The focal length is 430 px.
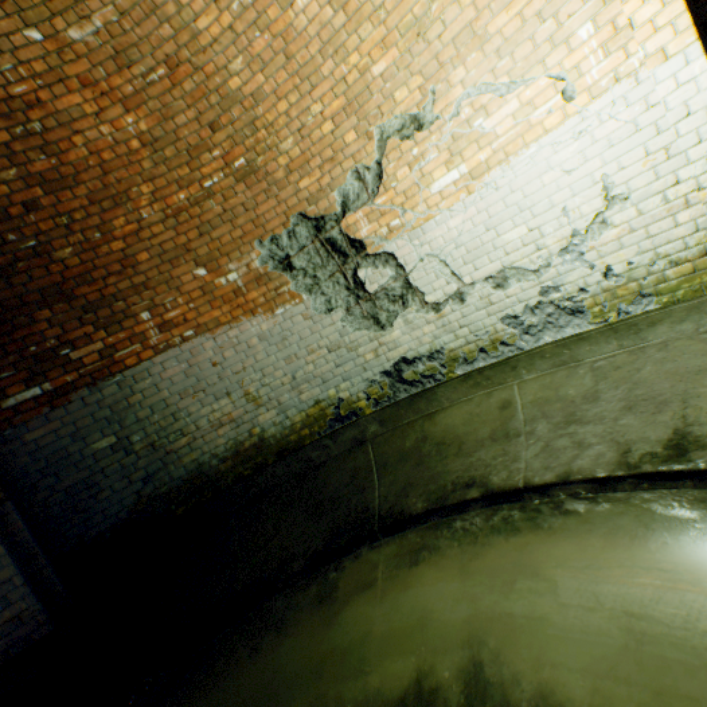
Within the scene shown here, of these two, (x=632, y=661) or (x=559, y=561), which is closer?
(x=632, y=661)

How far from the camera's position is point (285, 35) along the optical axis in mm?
3827

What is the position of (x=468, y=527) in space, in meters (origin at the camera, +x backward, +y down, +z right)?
(-3.06, 1.28, 0.84)

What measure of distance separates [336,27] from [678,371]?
3859 mm

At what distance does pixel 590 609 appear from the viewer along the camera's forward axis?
6.31 feet

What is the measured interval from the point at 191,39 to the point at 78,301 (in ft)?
8.67

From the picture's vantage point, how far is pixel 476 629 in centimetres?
213

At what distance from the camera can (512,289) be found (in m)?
4.10

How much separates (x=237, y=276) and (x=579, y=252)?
11.2 ft

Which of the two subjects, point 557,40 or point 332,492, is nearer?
point 557,40

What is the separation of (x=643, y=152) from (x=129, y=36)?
13.4ft

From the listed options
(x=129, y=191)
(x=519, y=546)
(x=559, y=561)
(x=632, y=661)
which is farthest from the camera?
(x=129, y=191)

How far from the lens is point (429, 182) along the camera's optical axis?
4.17 metres

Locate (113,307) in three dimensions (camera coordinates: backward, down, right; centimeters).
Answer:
(-458, -47, -251)

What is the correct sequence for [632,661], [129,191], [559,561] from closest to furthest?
[632,661], [559,561], [129,191]

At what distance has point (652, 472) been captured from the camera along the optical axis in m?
2.48

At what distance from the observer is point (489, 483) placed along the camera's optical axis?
128 inches

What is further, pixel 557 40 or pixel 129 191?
pixel 129 191

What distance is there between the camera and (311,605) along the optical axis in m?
3.06

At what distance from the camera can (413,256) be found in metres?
4.47

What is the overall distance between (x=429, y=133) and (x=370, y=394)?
2681 mm

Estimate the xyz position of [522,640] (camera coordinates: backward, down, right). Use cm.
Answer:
(-194, 135, 79)

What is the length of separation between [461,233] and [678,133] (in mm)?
1736
